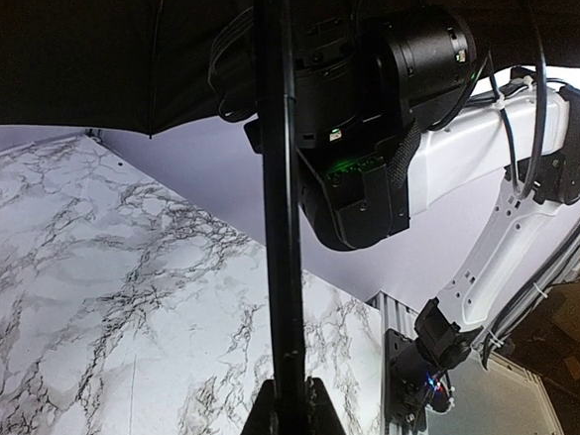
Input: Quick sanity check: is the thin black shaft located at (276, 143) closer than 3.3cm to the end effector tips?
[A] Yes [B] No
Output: [B] No
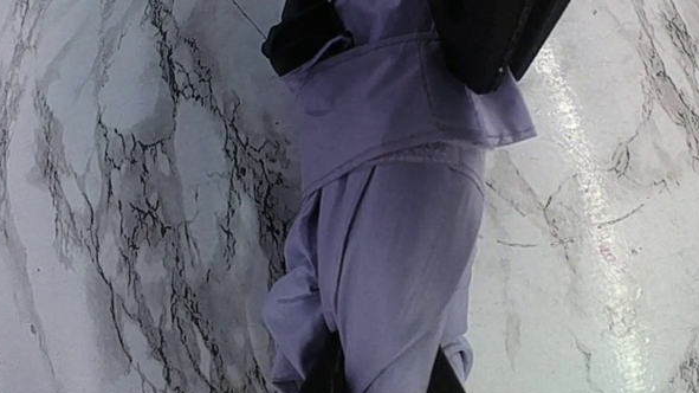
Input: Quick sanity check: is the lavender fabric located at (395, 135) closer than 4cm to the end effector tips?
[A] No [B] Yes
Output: [A] No
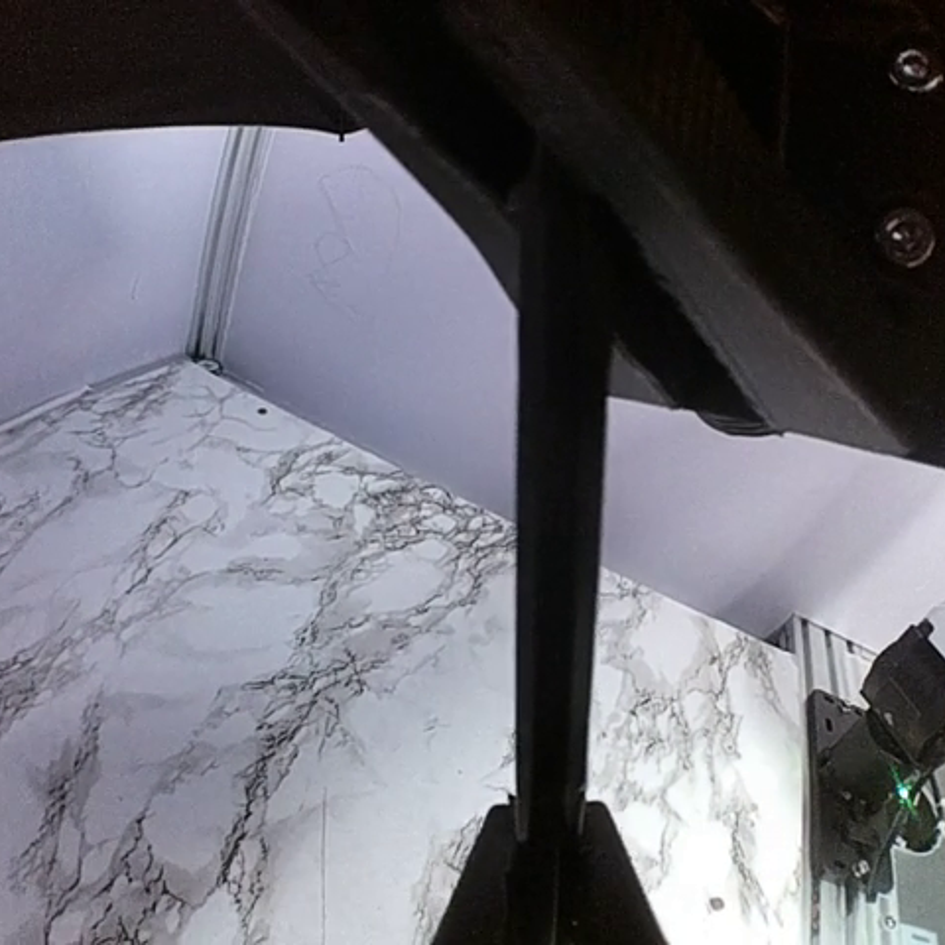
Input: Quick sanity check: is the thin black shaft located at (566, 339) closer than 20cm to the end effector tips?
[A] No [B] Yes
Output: [B] Yes
